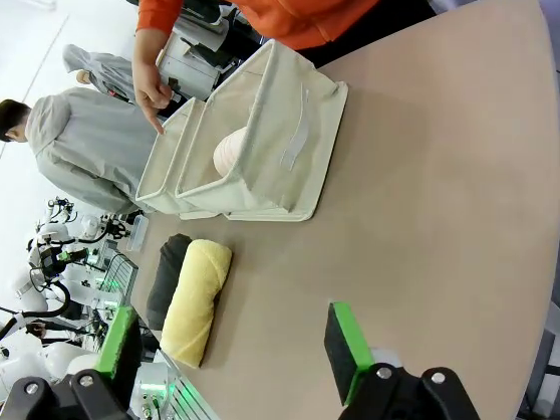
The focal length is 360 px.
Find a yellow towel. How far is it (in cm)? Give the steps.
Pixel: (206, 262)
Edges: (177, 360), (211, 242)
Size in the image = √((211 - 177)² + (360 - 242)²) = 123 px
Real size ≈ 21.0 cm
Depth = focal length × real size / size in the image = 360 × 21.0 / 123 = 61.5 cm
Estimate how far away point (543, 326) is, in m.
0.187
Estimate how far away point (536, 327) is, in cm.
19.2
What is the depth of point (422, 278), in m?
0.302
